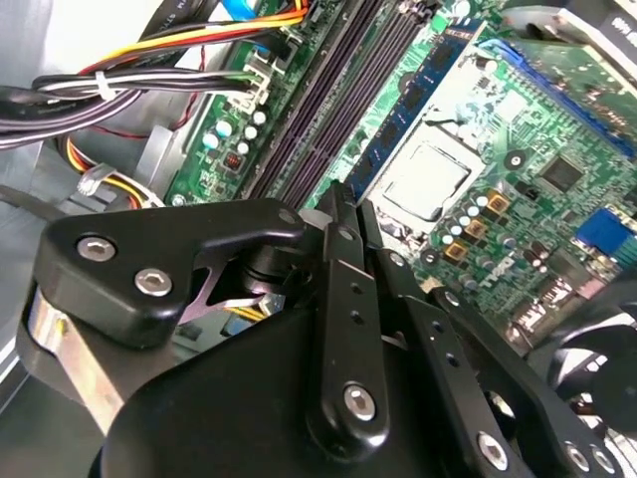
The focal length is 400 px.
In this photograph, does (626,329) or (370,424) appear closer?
(370,424)

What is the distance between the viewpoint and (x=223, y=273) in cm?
11.1

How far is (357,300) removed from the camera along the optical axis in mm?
92

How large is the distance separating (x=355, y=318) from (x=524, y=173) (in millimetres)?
182

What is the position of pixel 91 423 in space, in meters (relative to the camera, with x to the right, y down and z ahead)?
(-0.123, 0.102, 0.213)

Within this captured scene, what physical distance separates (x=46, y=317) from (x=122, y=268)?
0.058 feet

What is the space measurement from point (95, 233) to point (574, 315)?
23.0 centimetres

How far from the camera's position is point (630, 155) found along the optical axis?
209 mm

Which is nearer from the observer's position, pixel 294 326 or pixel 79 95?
pixel 294 326

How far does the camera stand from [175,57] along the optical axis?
146 millimetres

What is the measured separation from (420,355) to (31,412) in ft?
0.67

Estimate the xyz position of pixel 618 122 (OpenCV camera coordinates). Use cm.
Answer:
(13.4, -5.0, 17.3)

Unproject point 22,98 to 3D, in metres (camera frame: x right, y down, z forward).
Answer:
(-0.102, -0.048, 0.135)

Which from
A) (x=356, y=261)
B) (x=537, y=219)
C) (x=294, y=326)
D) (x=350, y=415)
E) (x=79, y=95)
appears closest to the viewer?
(x=350, y=415)

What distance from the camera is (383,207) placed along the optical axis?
0.22 metres

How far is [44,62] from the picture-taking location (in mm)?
202

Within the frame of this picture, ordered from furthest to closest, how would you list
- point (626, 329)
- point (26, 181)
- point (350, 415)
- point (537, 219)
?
point (537, 219)
point (626, 329)
point (26, 181)
point (350, 415)

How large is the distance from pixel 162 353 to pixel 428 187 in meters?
0.18

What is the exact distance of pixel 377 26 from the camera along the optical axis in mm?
179

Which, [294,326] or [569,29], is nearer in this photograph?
[294,326]

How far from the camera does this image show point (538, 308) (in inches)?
10.46

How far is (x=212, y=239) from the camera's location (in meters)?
0.09

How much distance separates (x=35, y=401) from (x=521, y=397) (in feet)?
0.73
